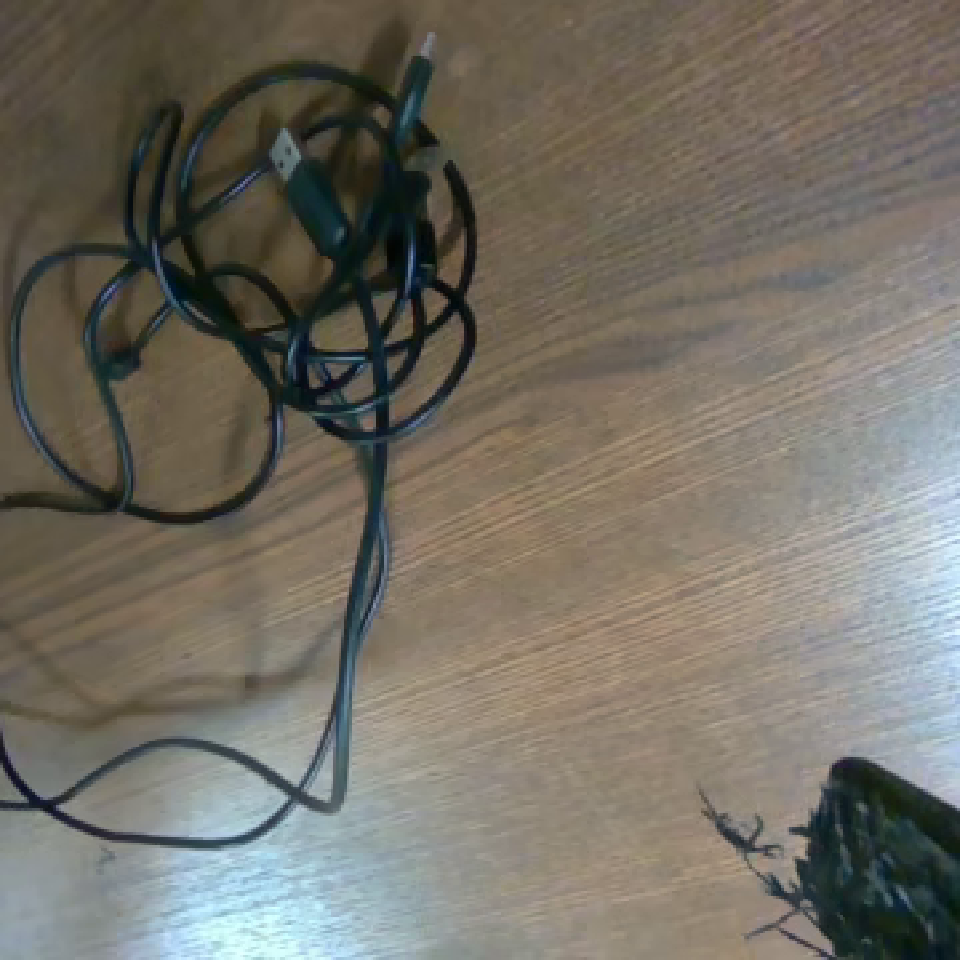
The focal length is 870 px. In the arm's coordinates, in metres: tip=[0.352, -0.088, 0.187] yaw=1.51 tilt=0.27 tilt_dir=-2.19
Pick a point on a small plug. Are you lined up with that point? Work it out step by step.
Small plug: at (313, 198)
Where the gripper would land: (551, 420)
Gap right in the picture ≈ -0.076 m
Gap up in the picture ≈ 0.067 m
Picture right, in the arm's axes = (cos(yaw), sin(yaw)) = (cos(1.51), sin(1.51)) = (0.061, 0.998)
Picture up, in the arm's axes = (-sin(yaw), cos(yaw)) = (-0.998, 0.061)
Move = gap right * picture right + gap up * picture up = -0.076 * (0.061, 0.998) + 0.067 * (-0.998, 0.061) = (-0.072, -0.072) m
Goal = tip + move = (0.352, -0.088) + (-0.072, -0.072) = (0.280, -0.160) m
Distance to move = sqrt((-0.072)^2 + (-0.072)^2) = 0.102 m
Lined up (within 0.02 m)? 0.102 >= 0.02, so no
